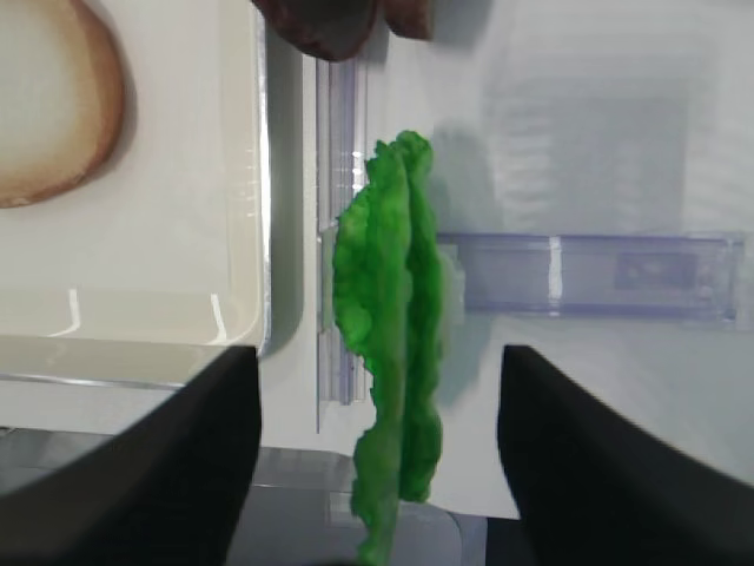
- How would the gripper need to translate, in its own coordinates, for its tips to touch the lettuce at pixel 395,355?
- right: 4 millimeters, then up: 4 millimeters, then forward: 5 millimeters
